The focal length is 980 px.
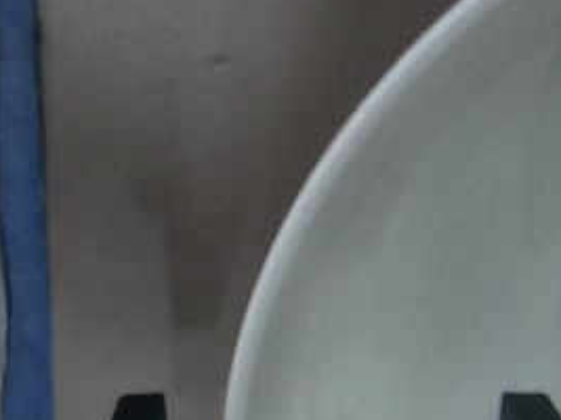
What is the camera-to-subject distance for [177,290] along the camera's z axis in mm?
173

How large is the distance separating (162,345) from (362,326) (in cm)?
3.6

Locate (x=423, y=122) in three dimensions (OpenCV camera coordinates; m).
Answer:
(0.023, -0.014, 0.159)

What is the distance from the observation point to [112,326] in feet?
0.576

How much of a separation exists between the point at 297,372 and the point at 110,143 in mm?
53

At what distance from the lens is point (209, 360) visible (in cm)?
17.8

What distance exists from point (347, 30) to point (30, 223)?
0.063 meters

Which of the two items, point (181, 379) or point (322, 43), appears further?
point (181, 379)

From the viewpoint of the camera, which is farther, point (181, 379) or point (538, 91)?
point (181, 379)

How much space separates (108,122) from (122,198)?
0.53 inches

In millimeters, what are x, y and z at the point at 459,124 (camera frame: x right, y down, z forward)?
(29, -14, 160)

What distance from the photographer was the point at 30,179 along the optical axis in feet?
0.540

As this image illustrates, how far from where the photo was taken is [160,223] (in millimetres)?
168

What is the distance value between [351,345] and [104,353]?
4.5 centimetres

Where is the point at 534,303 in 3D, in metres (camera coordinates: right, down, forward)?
(0.045, 0.017, 0.175)

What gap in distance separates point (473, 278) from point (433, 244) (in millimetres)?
10

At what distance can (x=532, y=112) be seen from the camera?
0.160 metres

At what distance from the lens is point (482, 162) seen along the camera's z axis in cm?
16.3

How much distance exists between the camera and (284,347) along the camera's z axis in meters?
0.173

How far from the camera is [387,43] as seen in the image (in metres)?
0.156
